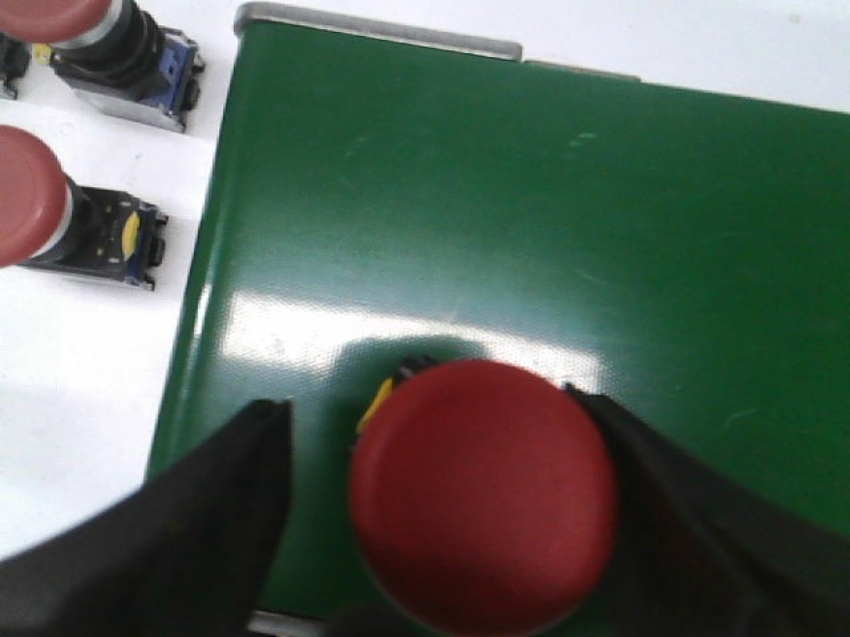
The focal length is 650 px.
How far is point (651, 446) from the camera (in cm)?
9.9
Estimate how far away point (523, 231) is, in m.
0.171
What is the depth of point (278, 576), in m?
0.160
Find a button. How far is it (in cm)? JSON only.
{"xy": [482, 496], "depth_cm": 9.4}
